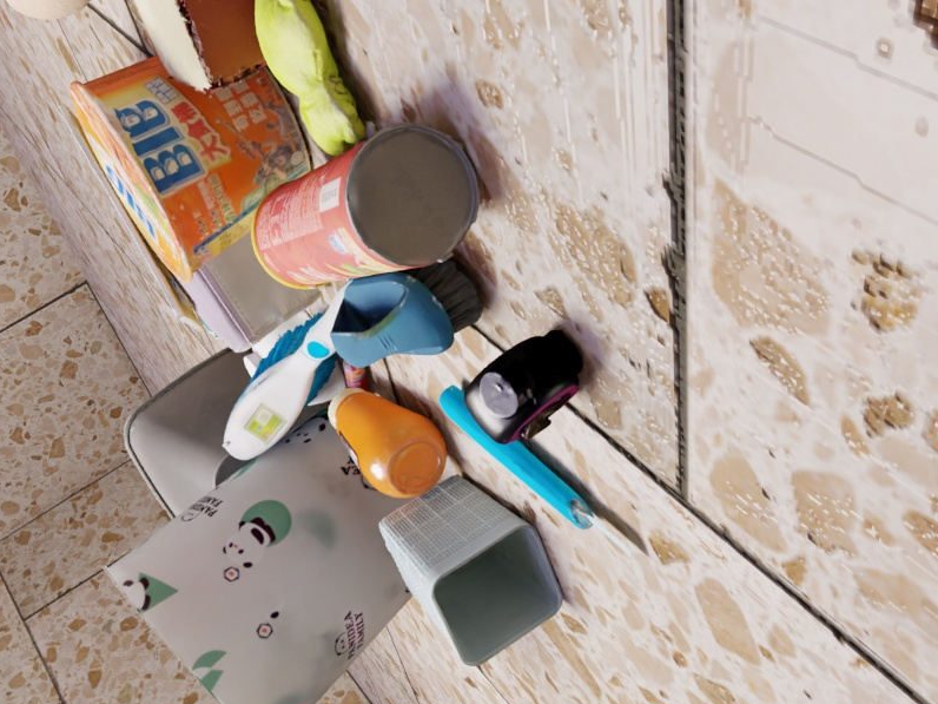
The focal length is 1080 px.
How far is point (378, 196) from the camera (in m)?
0.579
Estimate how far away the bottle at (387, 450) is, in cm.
87.0
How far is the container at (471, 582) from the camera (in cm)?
81.4
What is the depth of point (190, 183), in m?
0.688
